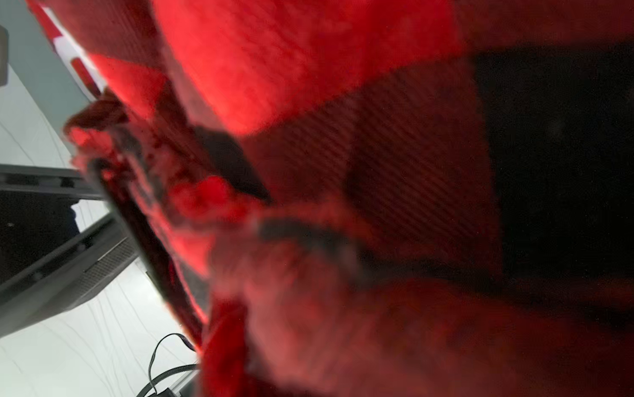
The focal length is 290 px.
Between pixel (25, 109) and pixel (101, 385), the one lying at greater depth is pixel (101, 385).
Pixel (144, 341) is at a depth of 64.9 centimetres.
The depth of pixel (116, 28) is 6.5 centimetres.
Measured from the camera, pixel (143, 125) is 7.1 centimetres away.
Along the camera's viewing axis, pixel (118, 354) is 62.5 centimetres out.
In this image, the depth of pixel (143, 380) is roughly 66.2 centimetres.
